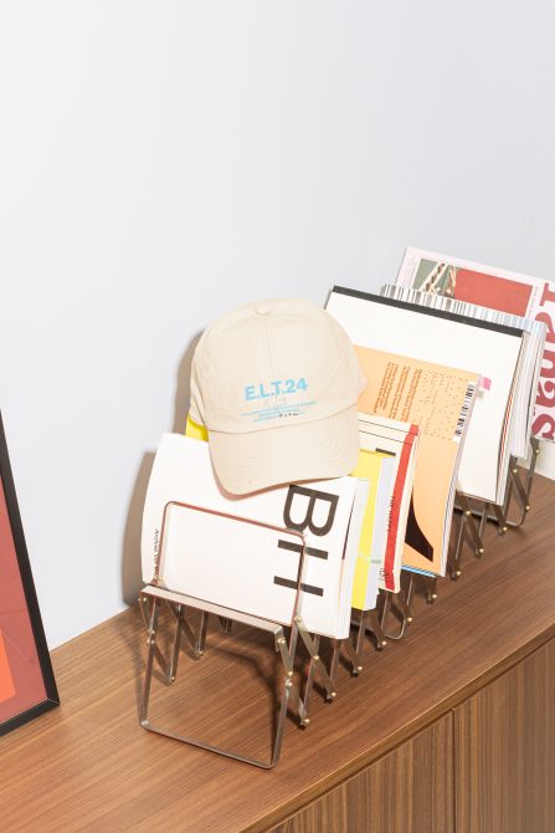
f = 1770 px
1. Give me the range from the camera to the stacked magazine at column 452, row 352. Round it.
Roughly 6 feet.
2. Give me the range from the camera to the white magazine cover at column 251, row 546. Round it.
Roughly 6 feet.
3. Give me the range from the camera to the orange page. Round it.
Roughly 6 feet.
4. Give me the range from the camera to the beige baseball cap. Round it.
Roughly 6 feet.
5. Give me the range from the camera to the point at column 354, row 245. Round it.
Roughly 7 feet.
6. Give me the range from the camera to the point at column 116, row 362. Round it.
Roughly 6 feet.
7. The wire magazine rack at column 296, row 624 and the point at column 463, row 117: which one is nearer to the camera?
The wire magazine rack at column 296, row 624.
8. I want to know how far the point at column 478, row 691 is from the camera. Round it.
Roughly 6 feet.
